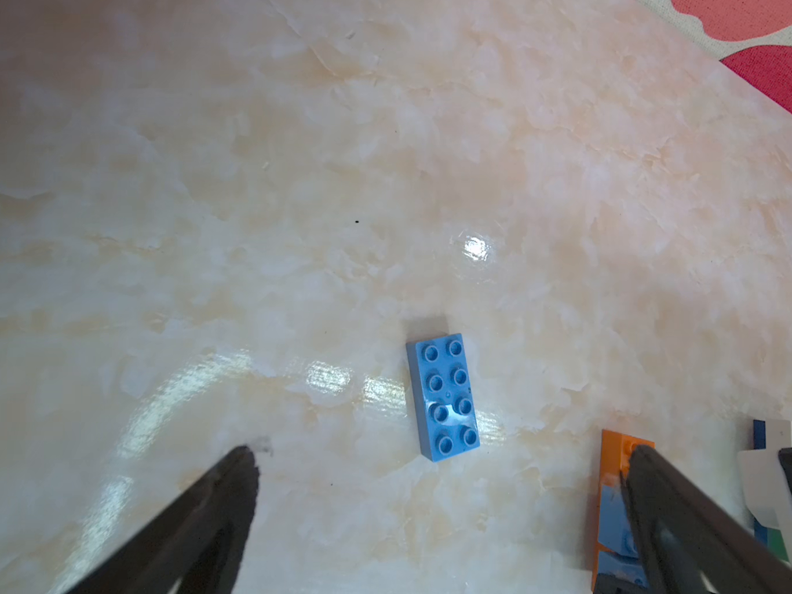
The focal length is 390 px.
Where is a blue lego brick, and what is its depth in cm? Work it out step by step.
Location: (442, 398)
Opposite edges: (414, 402), (471, 393)
Size in pixels = √((471 − 414)² + (402 − 393)²) = 58 px
Real size ≈ 3.5 cm
Distance from the camera = focal length × real size / size in pixels = 390 × 3.5 / 58 = 23.5 cm
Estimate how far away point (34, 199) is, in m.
0.194
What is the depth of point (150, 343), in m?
0.199
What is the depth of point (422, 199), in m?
0.278
